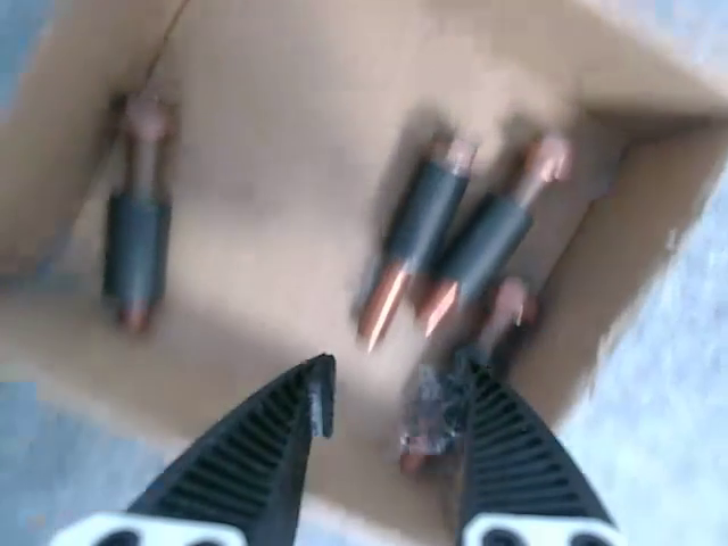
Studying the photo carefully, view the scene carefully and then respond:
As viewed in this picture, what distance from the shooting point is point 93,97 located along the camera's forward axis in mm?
141

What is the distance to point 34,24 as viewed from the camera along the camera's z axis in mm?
159

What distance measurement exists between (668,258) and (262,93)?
0.13 m

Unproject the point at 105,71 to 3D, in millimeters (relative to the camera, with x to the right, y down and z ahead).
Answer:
(-74, -55, 140)

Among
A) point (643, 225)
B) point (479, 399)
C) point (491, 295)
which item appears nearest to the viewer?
point (479, 399)

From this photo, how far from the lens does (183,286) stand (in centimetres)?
17.1

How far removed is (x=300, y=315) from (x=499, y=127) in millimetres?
92

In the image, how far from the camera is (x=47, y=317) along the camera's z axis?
15.2 cm

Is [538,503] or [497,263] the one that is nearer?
[538,503]

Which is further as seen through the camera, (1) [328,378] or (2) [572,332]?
(2) [572,332]

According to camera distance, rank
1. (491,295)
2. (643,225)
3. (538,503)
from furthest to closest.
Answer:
1. (491,295)
2. (643,225)
3. (538,503)

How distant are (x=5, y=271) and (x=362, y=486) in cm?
11.9

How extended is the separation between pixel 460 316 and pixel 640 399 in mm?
75

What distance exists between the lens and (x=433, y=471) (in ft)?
0.59

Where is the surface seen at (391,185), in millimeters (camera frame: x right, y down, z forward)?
(5, -29, 170)

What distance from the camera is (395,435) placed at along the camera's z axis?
0.18 m

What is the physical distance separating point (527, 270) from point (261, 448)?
0.12 metres

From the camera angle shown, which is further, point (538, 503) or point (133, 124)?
point (133, 124)

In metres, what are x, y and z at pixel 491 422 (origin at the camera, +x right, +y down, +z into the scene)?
(0.022, 0.029, 0.098)

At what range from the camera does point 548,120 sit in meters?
0.17

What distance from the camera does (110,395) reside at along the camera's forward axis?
0.429 ft

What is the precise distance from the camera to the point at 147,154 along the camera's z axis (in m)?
0.15

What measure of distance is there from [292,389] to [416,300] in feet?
0.25
